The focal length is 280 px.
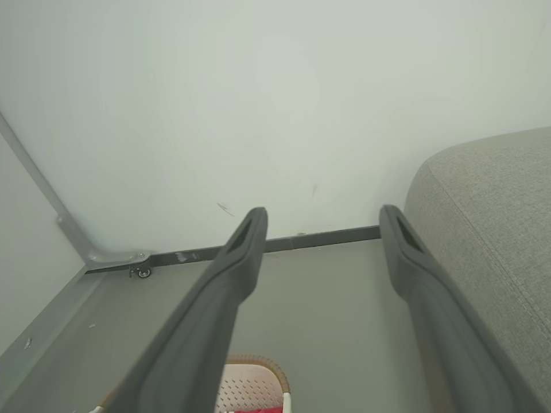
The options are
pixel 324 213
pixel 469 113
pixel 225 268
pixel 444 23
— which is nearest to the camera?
pixel 225 268

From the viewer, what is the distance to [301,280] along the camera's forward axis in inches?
30.37

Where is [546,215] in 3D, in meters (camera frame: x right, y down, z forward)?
(0.273, 0.008, 0.249)

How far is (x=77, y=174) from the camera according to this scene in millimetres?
878

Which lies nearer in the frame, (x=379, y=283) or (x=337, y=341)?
(x=337, y=341)

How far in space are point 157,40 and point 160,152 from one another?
0.855 feet

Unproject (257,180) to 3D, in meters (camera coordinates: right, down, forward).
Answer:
(-0.047, -0.070, 0.790)

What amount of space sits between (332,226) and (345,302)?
0.771 feet

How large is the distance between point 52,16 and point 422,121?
85.5cm

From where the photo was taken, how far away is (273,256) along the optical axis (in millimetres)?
888

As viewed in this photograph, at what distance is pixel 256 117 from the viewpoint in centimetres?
70.3

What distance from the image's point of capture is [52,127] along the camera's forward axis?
32.09 inches

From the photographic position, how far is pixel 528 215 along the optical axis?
10.27 inches

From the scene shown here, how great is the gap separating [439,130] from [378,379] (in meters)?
0.563

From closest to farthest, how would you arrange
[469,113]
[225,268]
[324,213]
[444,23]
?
[225,268] < [444,23] < [469,113] < [324,213]

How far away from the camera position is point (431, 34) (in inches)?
21.40

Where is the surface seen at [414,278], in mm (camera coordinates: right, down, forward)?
(39, 20, 75)

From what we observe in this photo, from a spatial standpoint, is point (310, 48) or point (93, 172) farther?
point (93, 172)

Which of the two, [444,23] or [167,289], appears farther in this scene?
[167,289]

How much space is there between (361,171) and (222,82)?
392 mm

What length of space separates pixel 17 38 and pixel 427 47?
0.920 m

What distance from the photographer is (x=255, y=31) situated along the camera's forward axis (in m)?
0.612

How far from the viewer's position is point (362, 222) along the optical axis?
0.801m
